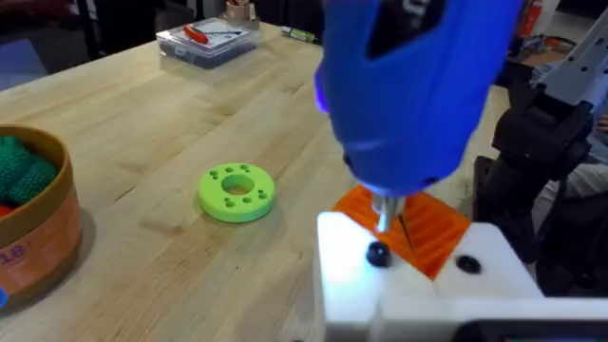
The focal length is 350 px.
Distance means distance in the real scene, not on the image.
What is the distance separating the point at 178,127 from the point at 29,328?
1.018ft

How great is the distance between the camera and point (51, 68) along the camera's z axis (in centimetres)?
242.6

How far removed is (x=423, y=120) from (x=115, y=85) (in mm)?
623

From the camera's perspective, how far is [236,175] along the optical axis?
41.7cm

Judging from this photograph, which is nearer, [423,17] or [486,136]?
[423,17]

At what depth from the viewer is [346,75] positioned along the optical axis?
8.5 centimetres

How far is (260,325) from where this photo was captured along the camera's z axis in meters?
0.29

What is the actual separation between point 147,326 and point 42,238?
0.10m

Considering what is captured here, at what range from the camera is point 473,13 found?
0.07 metres

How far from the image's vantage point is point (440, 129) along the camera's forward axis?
8.6cm

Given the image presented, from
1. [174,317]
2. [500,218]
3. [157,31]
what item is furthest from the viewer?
[157,31]

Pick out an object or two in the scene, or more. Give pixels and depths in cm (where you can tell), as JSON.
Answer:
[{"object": "white holder", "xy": [381, 275]}, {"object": "vegetable", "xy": [30, 176], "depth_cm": 27.8}, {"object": "bucket", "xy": [34, 228], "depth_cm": 24.6}, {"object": "small dark screw", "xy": [378, 254]}]

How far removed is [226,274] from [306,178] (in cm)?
17.7

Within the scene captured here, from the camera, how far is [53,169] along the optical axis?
295mm

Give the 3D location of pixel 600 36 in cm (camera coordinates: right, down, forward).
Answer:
(28.8, -13.2, 33.2)

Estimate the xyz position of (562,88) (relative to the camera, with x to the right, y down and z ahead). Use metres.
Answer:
(0.275, -0.090, 0.363)

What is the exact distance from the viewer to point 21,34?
2809 millimetres

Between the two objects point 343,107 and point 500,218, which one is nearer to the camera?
point 343,107
